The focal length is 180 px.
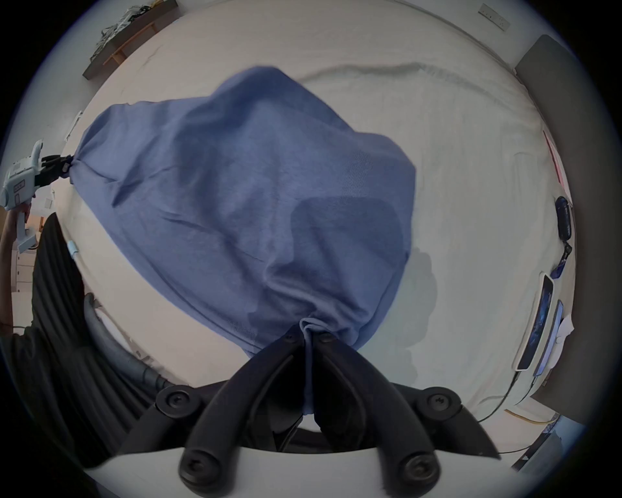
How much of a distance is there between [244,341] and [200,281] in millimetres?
55

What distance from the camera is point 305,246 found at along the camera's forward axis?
11.6 centimetres

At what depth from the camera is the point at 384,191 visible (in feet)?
0.401

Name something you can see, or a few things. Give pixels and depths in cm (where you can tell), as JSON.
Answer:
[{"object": "bed", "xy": [471, 169]}, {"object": "shirt", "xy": [243, 188], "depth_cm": 12.4}]

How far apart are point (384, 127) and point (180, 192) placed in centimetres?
18.1

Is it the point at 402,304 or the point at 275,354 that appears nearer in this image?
the point at 275,354

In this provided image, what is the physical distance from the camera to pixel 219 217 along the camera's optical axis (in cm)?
12.7

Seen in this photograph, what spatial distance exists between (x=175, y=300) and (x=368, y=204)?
16.9 cm

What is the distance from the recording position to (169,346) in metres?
0.126

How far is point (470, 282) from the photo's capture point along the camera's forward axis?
12.1 centimetres

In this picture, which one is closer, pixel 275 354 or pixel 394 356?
pixel 275 354

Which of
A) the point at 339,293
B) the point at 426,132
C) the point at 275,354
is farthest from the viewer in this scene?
the point at 426,132

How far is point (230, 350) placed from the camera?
0.125 meters

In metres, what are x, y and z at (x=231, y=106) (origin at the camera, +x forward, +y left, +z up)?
(0.123, 0.072, 0.130)

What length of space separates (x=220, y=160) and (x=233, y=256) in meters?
0.082

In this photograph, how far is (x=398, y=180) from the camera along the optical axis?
0.410 feet

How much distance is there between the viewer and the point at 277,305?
0.114 meters

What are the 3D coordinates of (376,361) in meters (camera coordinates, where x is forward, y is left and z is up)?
(0.118, -0.050, -0.086)
